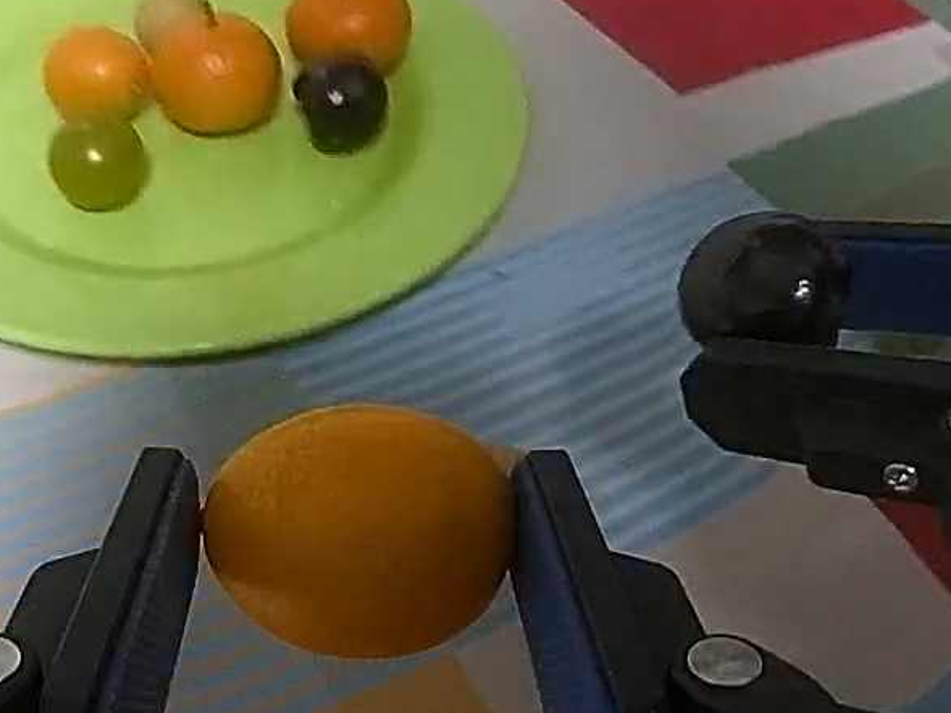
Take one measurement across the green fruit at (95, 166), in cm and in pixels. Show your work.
Actual size: about 3.0 cm
Edges: (47, 165), (148, 169)
Size in the image = sqrt((148 - 47)^2 + (169 - 165)^2) = 101 px
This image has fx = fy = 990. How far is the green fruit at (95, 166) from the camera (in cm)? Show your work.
Depth = focal length * actual size / size in the image = 990 * 3.0 / 101 = 29.4 cm
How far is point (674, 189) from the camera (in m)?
0.308
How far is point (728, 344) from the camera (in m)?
0.138
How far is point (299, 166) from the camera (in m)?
0.303
